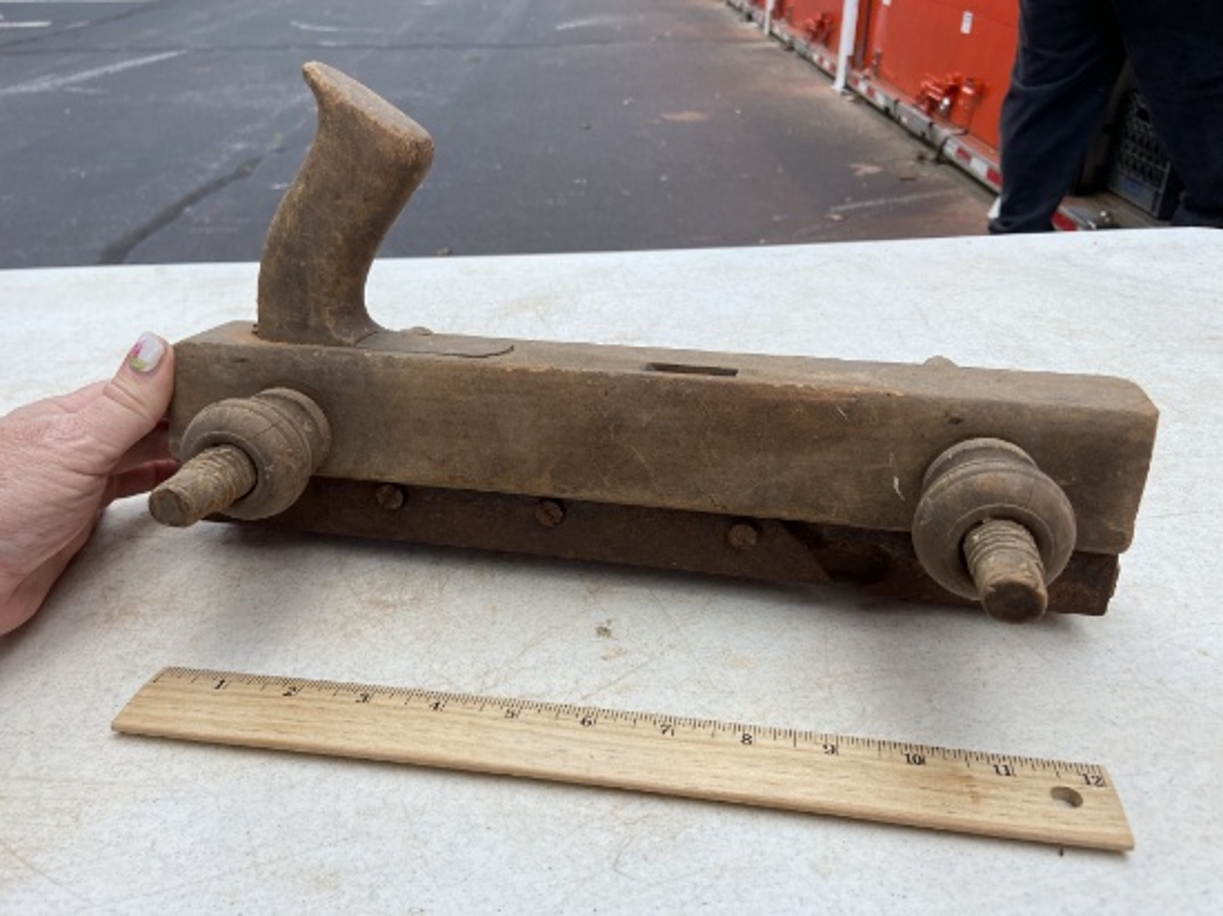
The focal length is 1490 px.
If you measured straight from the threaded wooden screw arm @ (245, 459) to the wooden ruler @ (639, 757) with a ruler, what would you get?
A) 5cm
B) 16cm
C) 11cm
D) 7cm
B)
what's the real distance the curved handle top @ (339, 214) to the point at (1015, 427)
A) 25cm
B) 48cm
A)
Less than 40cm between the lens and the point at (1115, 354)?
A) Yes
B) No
B)
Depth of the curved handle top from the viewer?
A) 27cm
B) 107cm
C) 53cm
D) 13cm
C)
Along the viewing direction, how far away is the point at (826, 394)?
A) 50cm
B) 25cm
A)
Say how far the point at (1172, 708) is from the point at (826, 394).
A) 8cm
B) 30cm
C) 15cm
C)
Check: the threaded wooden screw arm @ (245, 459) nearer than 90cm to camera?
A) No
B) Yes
B)
